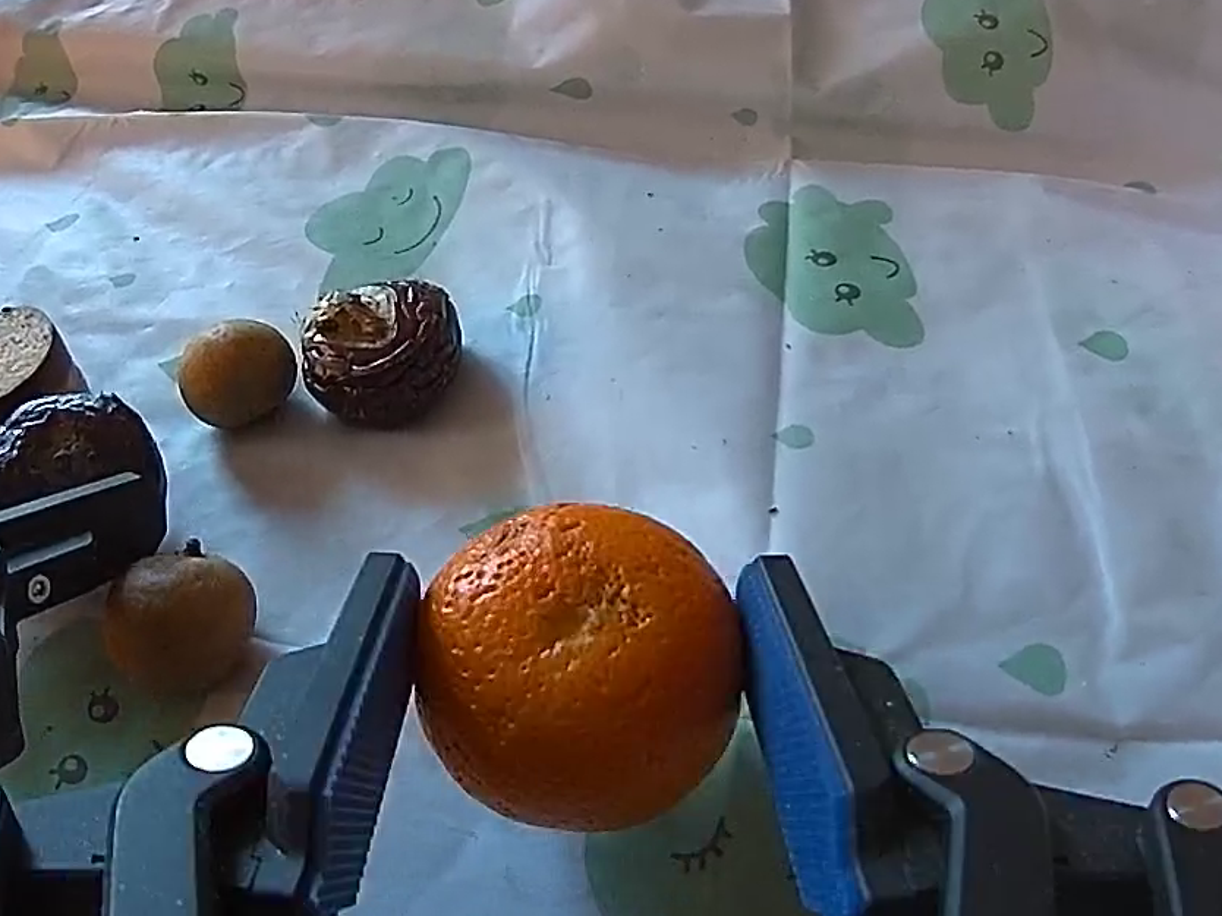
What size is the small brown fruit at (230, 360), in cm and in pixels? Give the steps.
Actual size: about 2.4 cm
Endpoints: (213, 325), (260, 420)
Size in the image = sqrt((260 - 213)^2 + (420 - 325)^2) = 106 px
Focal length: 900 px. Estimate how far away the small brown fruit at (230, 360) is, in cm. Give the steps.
Distance from the camera = focal length * actual size / size in the image = 900 * 2.4 / 106 = 20.4 cm
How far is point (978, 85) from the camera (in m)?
0.255
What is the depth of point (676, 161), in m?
0.267
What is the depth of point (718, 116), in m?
0.276
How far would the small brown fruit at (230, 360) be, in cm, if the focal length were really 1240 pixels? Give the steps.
Distance from the camera = focal length * actual size / size in the image = 1240 * 2.4 / 106 = 28.1 cm
